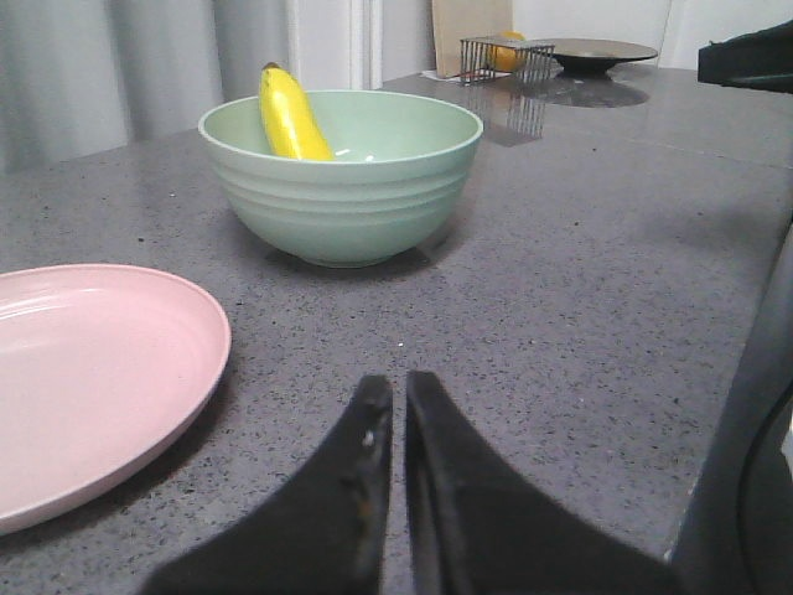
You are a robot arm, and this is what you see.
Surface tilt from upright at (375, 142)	17°
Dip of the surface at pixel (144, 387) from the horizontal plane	3°
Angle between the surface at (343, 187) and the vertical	12°
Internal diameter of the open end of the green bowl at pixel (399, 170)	192 mm
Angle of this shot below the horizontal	31°
